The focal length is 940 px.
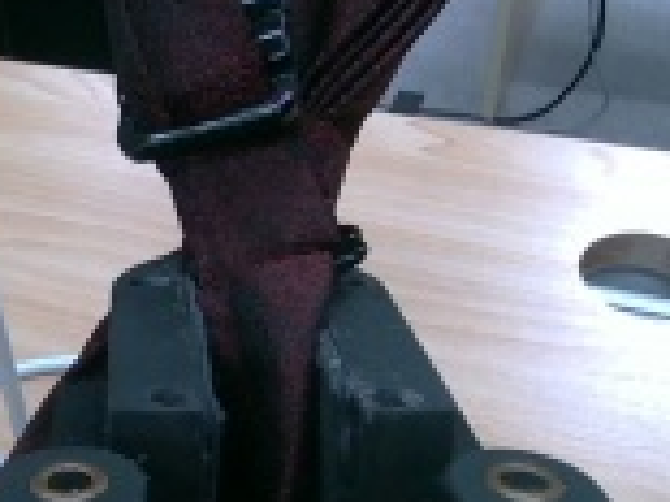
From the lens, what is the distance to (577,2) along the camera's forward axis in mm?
1546

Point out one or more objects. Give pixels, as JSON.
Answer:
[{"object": "bow tie", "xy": [270, 140]}]

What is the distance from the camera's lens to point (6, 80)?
47.9 centimetres

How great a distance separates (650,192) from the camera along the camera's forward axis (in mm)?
410

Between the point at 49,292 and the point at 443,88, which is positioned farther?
the point at 443,88

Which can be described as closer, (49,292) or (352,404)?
(352,404)

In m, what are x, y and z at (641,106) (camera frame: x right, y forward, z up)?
(0.491, 1.664, 0.235)

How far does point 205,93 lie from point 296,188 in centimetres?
1.3

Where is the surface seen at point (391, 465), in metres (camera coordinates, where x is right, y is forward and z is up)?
(0.004, 0.076, -0.017)

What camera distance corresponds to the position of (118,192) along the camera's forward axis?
1.326 feet

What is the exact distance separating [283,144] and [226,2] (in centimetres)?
1.5

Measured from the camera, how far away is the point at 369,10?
0.098 m

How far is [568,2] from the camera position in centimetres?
154.6

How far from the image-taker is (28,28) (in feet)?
4.776

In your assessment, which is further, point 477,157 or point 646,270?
point 477,157

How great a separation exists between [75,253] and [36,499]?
319mm

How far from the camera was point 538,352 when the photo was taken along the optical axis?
1.107 feet
